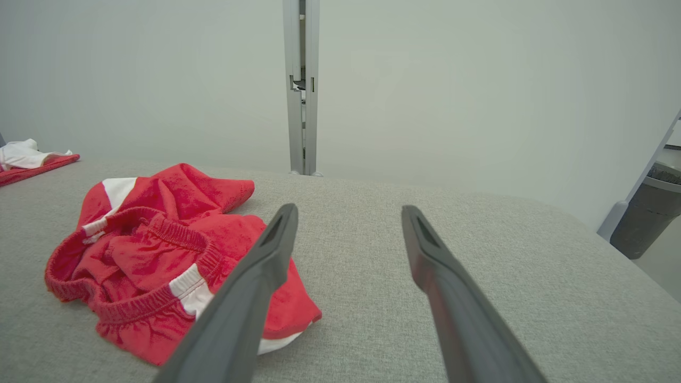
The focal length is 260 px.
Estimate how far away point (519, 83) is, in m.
0.64
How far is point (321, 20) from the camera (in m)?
0.60
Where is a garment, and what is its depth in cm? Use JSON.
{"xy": [145, 261], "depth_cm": 20.9}
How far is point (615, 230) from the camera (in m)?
0.81
